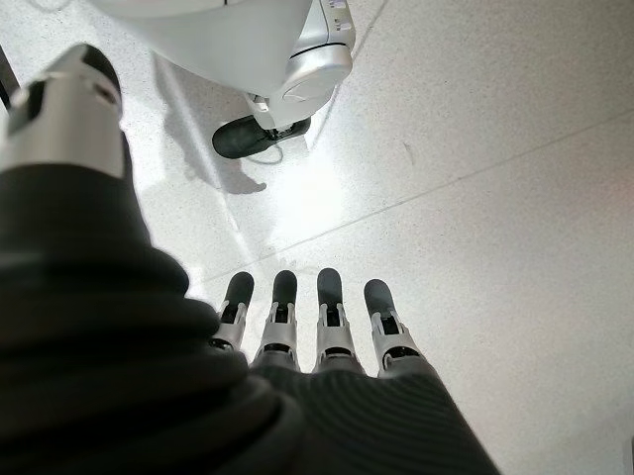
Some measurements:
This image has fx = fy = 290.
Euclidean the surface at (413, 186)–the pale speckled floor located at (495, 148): 17 centimetres
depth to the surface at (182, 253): 52 centimetres
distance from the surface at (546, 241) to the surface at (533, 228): 4 centimetres
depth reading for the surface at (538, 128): 53 centimetres
